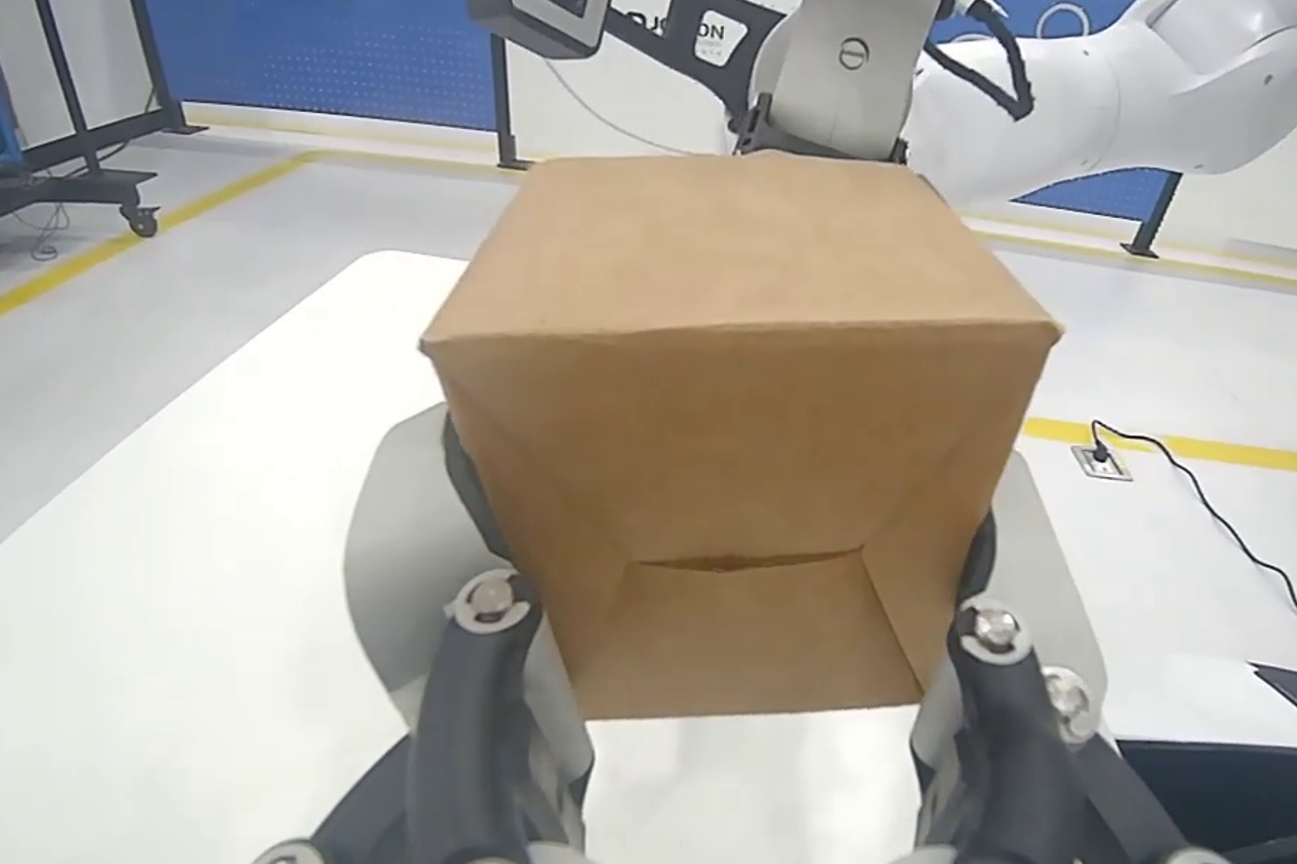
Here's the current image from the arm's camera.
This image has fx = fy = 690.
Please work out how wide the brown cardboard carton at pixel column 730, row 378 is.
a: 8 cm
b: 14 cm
a
